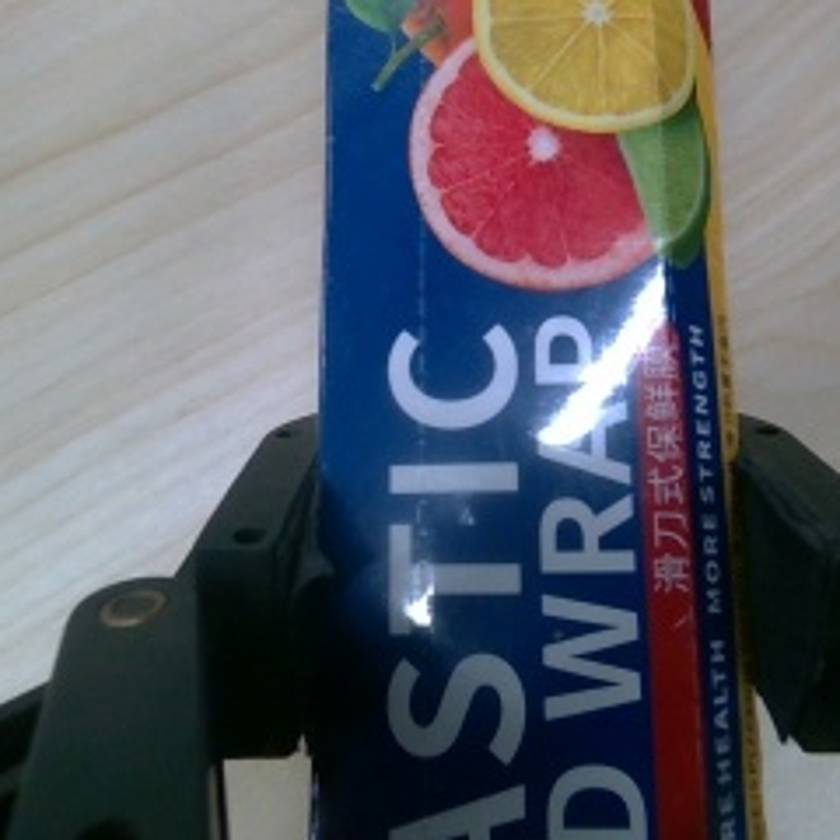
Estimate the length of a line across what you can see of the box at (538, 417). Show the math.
Real span: about 4.5 cm
Opposite edges: (324, 420), (733, 416)
Span in the image = sqrt((733 - 324)^2 + (420 - 416)^2) = 409 px
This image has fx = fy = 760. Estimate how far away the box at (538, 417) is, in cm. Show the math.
Distance from the camera = focal length * real span / span in the image = 760 * 4.5 / 409 = 8.4 cm
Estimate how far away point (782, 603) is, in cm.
7.7
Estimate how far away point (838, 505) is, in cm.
7.6
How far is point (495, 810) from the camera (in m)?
0.075
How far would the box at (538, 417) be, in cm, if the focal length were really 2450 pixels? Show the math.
Distance from the camera = focal length * real span / span in the image = 2450 * 4.5 / 409 = 27.0 cm
